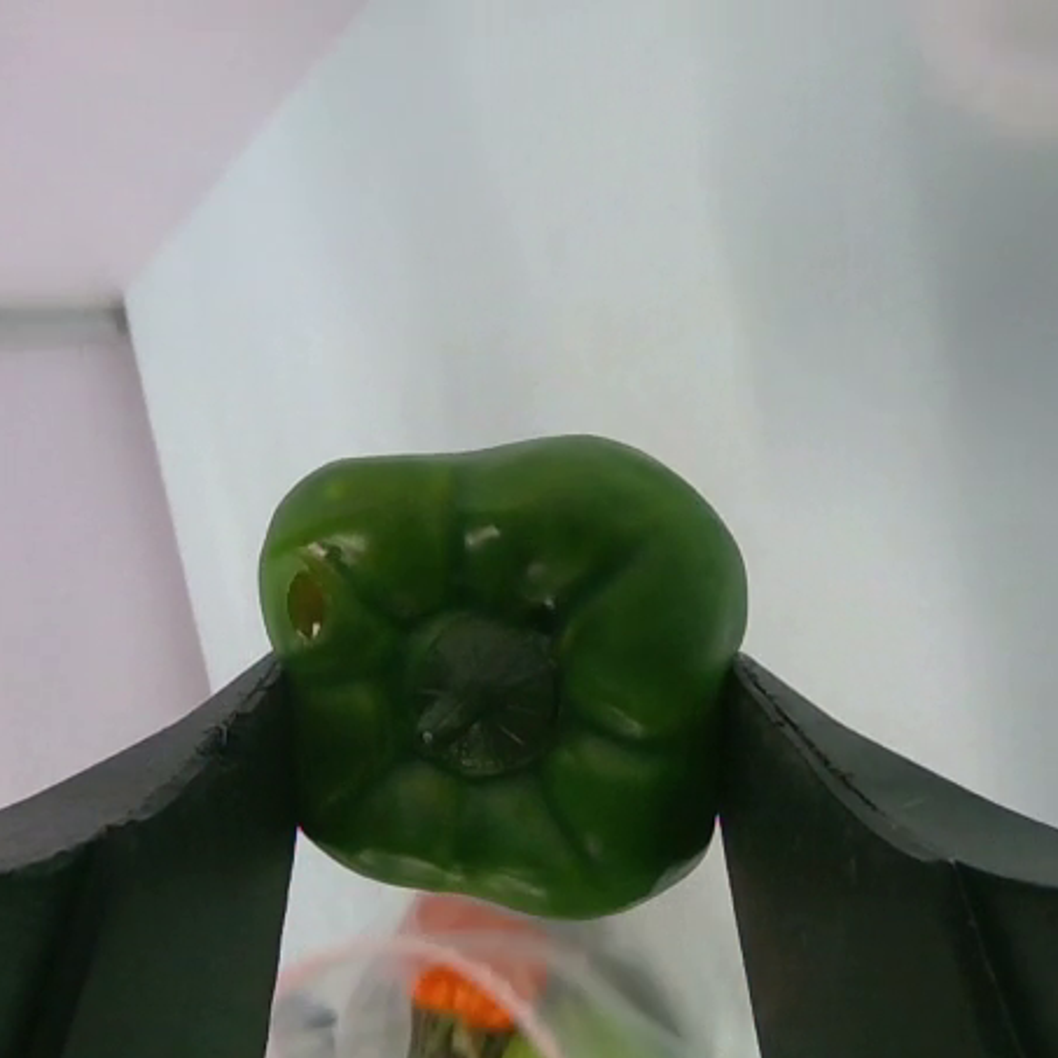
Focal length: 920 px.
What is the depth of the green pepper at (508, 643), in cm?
12.7
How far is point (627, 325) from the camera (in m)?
0.408
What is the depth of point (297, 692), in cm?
13.0
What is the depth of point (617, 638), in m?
0.118
